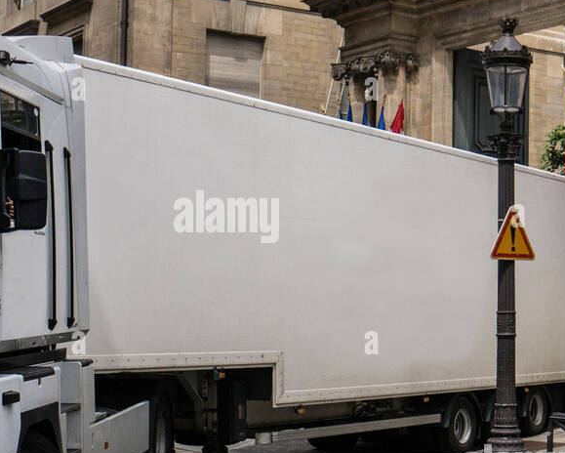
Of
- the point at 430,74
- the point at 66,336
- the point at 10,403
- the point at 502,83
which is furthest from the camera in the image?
the point at 430,74

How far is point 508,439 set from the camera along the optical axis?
40.4 feet

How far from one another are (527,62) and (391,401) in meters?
4.06

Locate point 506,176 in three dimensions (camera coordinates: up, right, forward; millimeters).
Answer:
(554, 2487, 12889)

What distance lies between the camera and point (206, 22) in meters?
26.3

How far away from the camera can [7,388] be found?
637 cm

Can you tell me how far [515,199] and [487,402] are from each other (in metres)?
2.72

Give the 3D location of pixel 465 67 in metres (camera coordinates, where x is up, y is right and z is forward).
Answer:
(3.07, 3.55, 22.56)

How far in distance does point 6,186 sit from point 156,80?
10.8 feet

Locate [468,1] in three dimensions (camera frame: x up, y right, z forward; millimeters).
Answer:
(4115, 3405, 21336)

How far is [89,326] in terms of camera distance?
854 centimetres

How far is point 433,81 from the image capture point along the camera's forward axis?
22.3 m

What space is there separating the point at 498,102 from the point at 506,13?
875 centimetres

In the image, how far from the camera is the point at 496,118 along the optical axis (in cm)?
2364

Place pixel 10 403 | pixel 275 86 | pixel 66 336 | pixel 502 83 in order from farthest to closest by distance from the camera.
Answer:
pixel 275 86 > pixel 502 83 > pixel 66 336 > pixel 10 403

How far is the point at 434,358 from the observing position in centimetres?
1333

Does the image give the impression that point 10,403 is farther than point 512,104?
No

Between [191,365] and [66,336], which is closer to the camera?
[66,336]

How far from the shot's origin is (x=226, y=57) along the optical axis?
26.8m

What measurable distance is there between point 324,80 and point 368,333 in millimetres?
16485

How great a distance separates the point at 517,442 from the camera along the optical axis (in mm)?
12320

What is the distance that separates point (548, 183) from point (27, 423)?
1134 centimetres

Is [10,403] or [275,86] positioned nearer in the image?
[10,403]
